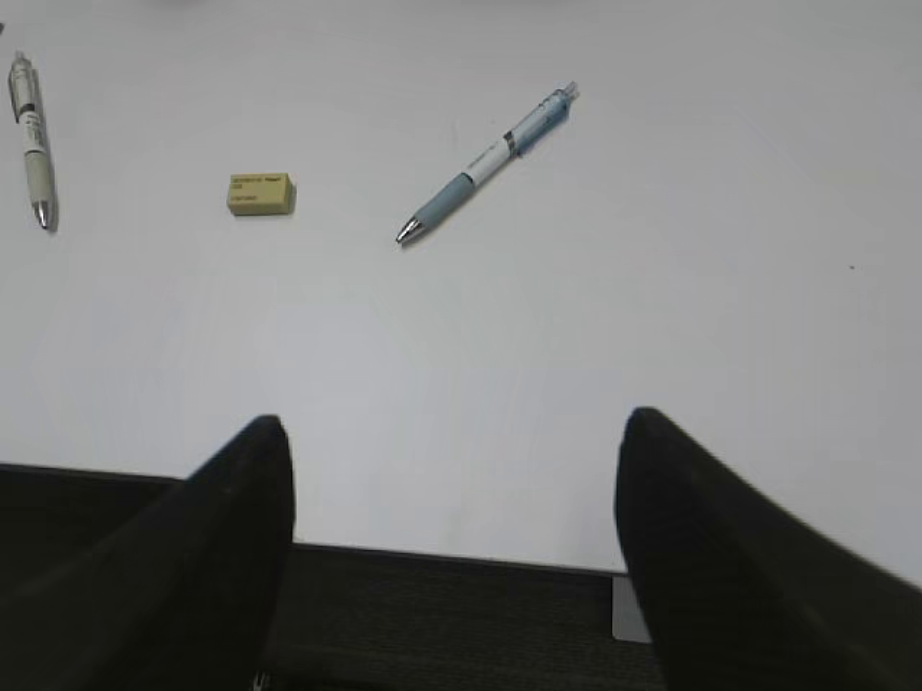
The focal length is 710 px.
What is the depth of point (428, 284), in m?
0.367
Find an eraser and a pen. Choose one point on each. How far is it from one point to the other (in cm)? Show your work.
Eraser: at (261, 193), depth ≈ 38.6 cm
Pen: at (552, 111), depth ≈ 40.4 cm
Offset in the image plane ≈ 16.8 cm
Depth offset = 40.4 - 38.6 = 1.8 cm
Straight-line distance = sqrt(offset in the image plane^2 + depth offset^2) = sqrt(16.8^2 + 1.8^2) = 16.9 cm
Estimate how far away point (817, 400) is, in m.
0.328
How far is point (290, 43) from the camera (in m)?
0.452
